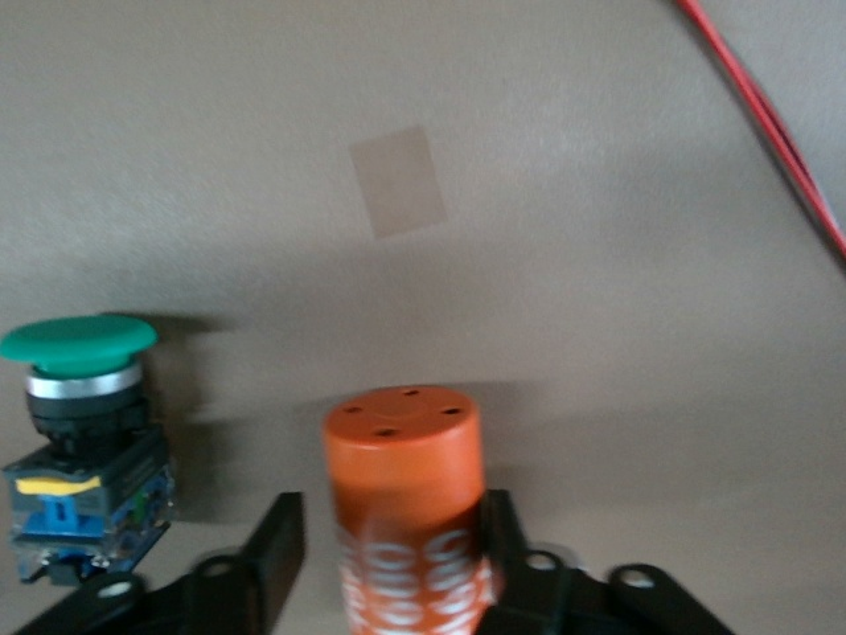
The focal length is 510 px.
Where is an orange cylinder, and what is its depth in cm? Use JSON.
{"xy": [403, 446], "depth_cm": 13.1}
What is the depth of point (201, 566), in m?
0.114
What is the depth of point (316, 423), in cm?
17.4
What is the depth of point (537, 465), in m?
0.174
